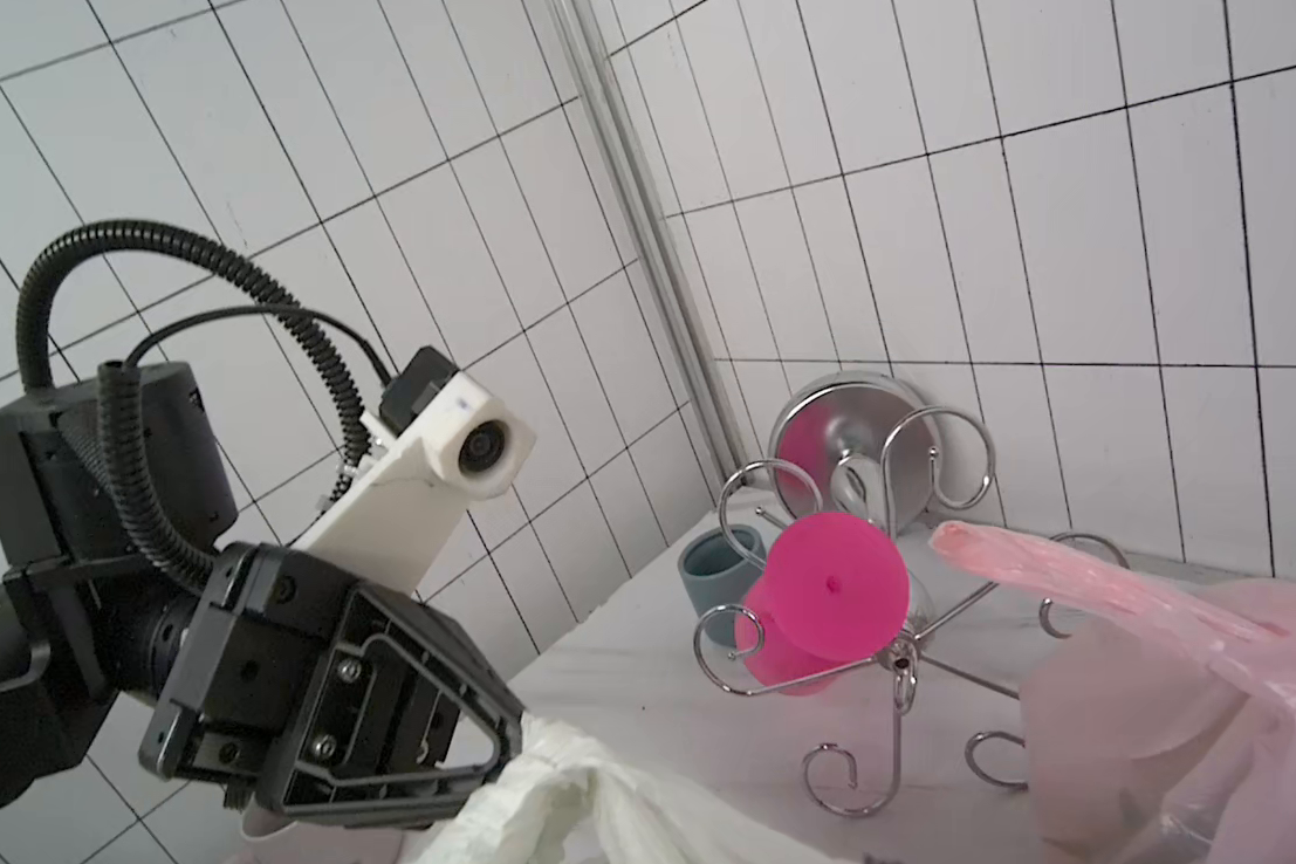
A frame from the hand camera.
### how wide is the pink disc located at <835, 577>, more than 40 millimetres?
yep

